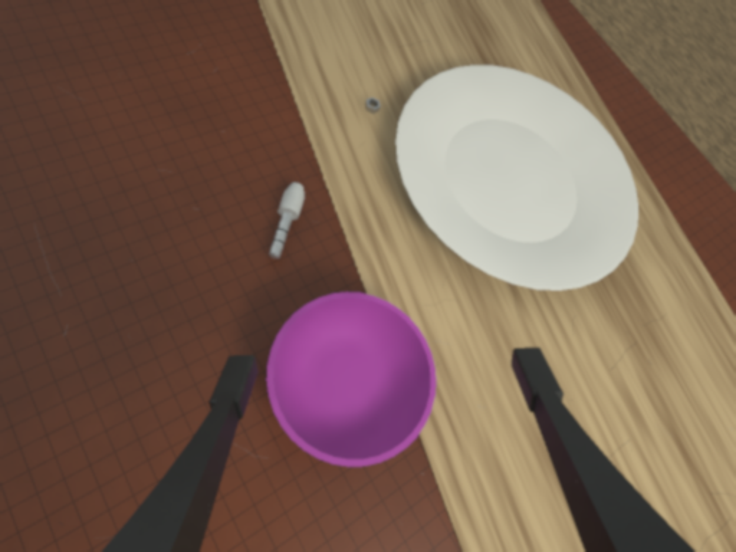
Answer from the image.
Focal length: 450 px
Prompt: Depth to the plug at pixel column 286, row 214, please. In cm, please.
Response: Depth: 26.9 centimetres.

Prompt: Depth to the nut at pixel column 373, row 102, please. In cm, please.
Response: Depth: 32.5 centimetres.

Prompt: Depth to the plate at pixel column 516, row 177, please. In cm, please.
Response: Depth: 32.8 centimetres.

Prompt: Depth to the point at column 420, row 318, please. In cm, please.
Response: Depth: 27.2 centimetres.

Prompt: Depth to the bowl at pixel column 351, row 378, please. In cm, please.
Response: Depth: 24.4 centimetres.

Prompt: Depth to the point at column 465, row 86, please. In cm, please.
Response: Depth: 33.7 centimetres.

